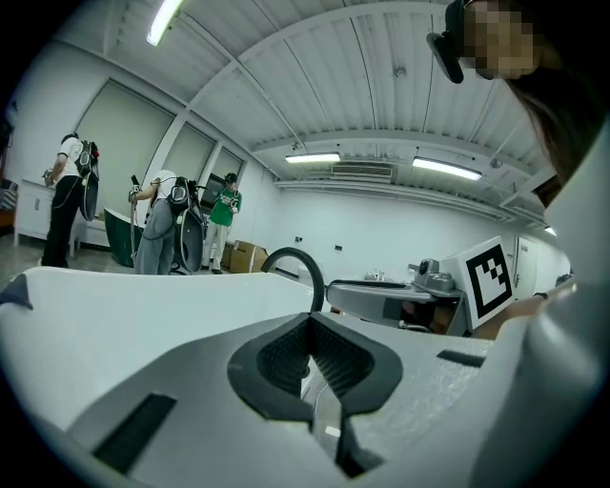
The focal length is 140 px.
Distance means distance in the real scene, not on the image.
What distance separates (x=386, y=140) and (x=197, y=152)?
357.9 centimetres

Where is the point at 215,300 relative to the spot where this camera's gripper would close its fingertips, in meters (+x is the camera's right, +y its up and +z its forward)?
(-0.580, -0.313, 0.684)

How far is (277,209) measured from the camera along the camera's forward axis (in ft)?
14.876

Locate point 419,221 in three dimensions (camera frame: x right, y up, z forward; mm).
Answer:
(2663, 506, 2842)

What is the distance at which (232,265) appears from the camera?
2790 millimetres

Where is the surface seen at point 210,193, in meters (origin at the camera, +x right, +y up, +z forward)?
(-2.207, 1.138, 2.874)

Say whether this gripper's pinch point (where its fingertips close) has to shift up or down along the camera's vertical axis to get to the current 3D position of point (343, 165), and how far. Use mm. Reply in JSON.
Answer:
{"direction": "up", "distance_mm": 1752}

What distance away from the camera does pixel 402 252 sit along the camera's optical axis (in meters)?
2.954

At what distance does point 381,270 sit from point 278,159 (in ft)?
12.576

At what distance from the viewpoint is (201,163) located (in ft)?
8.087

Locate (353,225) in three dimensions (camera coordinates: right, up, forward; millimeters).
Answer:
(1185, 448, 3505)

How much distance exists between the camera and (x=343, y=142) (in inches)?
85.40

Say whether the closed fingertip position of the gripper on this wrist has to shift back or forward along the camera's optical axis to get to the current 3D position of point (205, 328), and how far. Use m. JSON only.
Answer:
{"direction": "forward", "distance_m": 0.605}

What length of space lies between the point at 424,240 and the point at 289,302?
3.328 m

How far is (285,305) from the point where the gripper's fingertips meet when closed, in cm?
117.3

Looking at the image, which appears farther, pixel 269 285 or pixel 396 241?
pixel 396 241

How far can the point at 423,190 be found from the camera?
2504mm

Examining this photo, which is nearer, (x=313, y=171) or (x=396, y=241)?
(x=396, y=241)

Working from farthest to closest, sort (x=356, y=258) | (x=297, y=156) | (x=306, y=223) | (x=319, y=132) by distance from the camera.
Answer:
1. (x=306, y=223)
2. (x=356, y=258)
3. (x=297, y=156)
4. (x=319, y=132)

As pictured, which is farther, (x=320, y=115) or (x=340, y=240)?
(x=340, y=240)

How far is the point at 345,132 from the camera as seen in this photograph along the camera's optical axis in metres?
2.068

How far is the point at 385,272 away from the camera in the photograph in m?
3.068

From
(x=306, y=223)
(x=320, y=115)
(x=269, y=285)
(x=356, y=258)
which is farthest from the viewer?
(x=306, y=223)

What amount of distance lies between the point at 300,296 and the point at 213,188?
3254 millimetres

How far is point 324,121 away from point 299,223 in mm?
2646

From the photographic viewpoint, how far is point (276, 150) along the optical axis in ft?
10.174

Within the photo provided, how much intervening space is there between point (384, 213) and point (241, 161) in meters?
3.890
